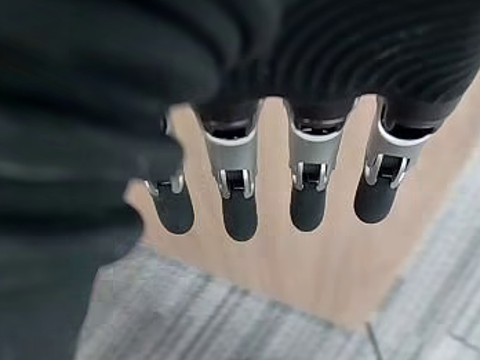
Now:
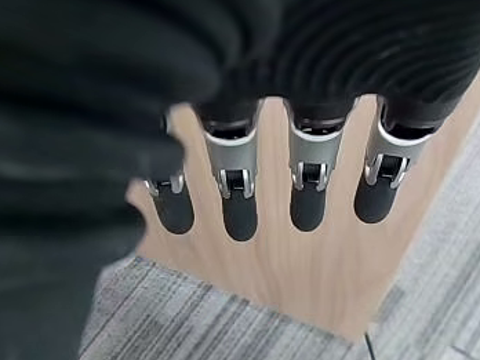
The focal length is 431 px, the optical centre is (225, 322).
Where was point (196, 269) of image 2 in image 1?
[197, 260]
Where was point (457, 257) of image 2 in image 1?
[455, 244]
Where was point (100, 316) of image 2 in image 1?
[99, 310]
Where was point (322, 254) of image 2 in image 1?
[326, 246]
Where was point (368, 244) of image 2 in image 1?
[375, 235]
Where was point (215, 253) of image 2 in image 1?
[217, 246]
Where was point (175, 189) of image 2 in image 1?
on the gripper
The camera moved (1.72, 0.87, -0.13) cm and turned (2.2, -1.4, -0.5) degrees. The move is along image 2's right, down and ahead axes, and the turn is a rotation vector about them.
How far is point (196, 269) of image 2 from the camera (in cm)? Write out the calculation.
Same point in image 1: (197, 260)
Lens distortion: small
With the camera's turn undone = (197, 260) rotated by (-2.2, 1.4, 0.5) degrees = (208, 277)
Disparity in x = 208 - 196 = 12 px
Pixels from centre = 208 - 225 = -17 px
Depth = (focal length · move right - pixels from centre · move ahead) / disparity = (431 · 1.72 - (-17) · (-0.13)) / 12 = (741.32 - 2.21) / 12 = 739.11 / 12 = 61.6 cm
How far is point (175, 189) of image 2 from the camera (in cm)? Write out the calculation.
Same point in image 1: it moves with the camera, so can't triangulate
Depth ≈ 15.1 cm
